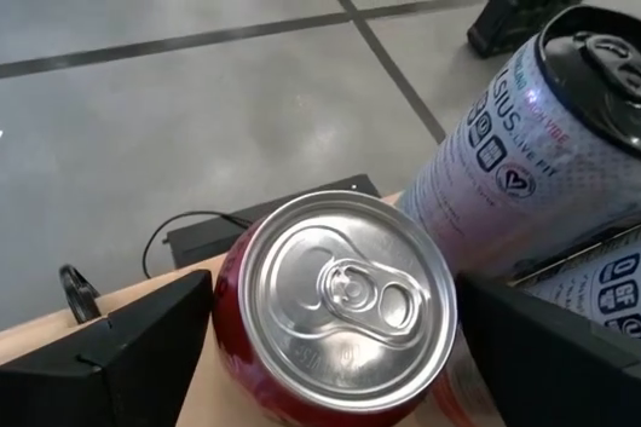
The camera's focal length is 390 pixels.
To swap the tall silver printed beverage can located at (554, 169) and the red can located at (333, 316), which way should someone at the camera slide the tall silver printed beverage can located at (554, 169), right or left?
Left

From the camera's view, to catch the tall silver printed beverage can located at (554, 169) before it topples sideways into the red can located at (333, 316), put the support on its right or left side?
Left

